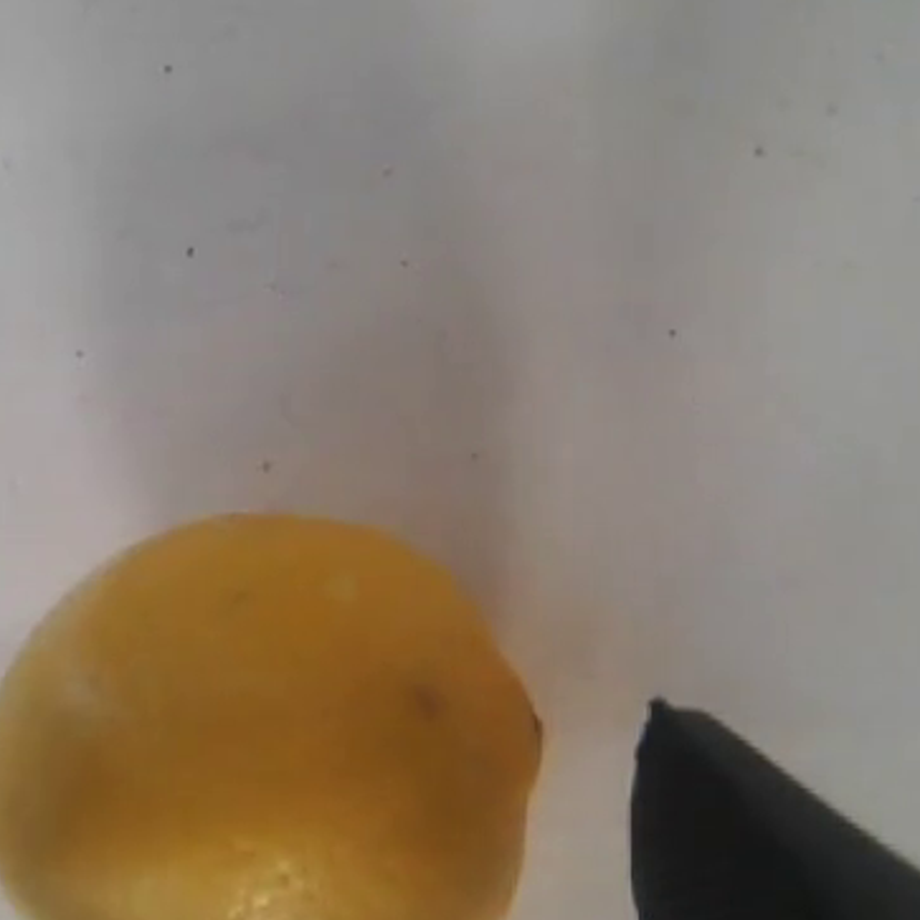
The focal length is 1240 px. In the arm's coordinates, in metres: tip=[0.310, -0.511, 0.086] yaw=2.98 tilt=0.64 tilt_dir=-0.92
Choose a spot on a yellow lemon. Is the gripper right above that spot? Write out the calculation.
Yellow lemon: at (262, 781)
Spot straight below the gripper: (302, 801)
Error right in the picture: about 0.000 m
Error up in the picture: about 0.003 m
Picture right, in the arm's axes = (cos(yaw), sin(yaw)) = (cos(2.98), sin(2.98)) = (-0.987, 0.161)
Picture up, in the arm's axes = (-sin(yaw), cos(yaw)) = (-0.161, -0.987)
Move = error right * picture right + error up * picture up = 0.000 * (-0.987, 0.161) + 0.003 * (-0.161, -0.987) = (0.000, -0.003) m
New position = tip + move = (0.310, -0.511) + (0.000, -0.003) = (0.310, -0.514) m
Length of the move = sqrt(0.000^2 + (-0.003)^2) = 0.003 m
Lined up (within 0.02 m)? 0.003 < 0.02, so yes
